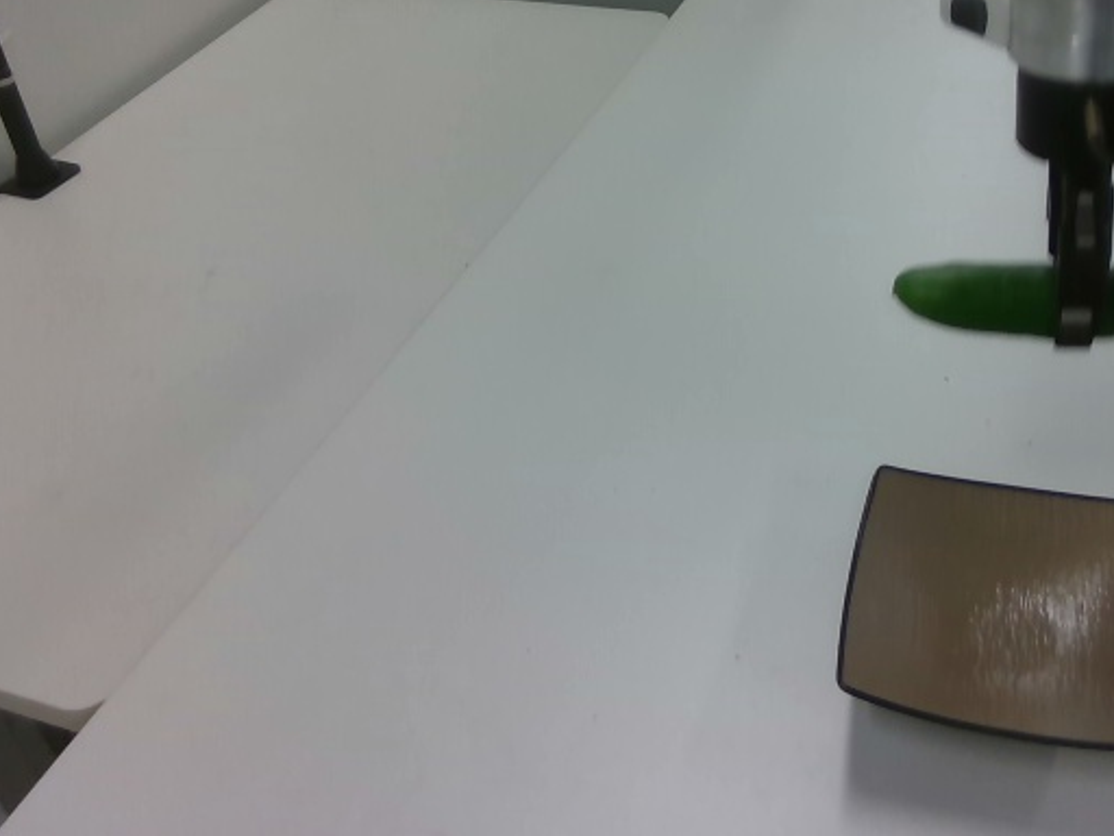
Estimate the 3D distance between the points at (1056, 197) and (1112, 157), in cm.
4.6
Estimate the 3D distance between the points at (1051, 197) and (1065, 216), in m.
0.019
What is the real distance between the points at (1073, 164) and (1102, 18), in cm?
8.8
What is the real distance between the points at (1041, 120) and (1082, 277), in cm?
9.0
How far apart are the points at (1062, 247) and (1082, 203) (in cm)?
3.2
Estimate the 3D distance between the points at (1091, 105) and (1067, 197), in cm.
5.2
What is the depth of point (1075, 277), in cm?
73.9
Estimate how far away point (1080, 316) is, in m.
0.782
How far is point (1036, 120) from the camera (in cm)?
72.7
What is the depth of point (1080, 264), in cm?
73.1
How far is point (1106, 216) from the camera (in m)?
0.755
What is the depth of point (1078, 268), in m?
0.736
